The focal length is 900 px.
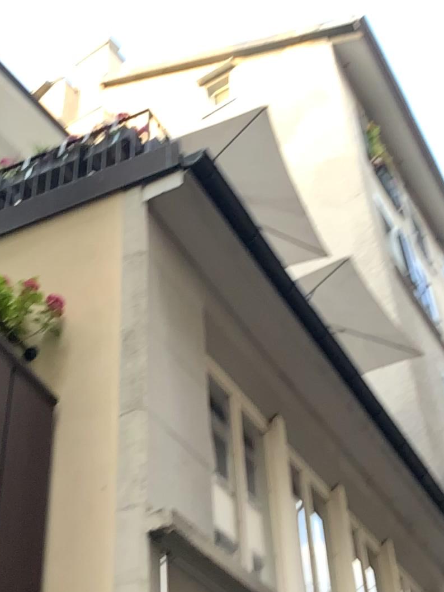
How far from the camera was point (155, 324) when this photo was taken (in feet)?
15.9

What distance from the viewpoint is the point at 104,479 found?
13.8 ft

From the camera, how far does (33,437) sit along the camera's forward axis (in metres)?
4.36

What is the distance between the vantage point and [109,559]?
393 cm

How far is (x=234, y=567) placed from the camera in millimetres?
4569

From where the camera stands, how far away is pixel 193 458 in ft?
15.8
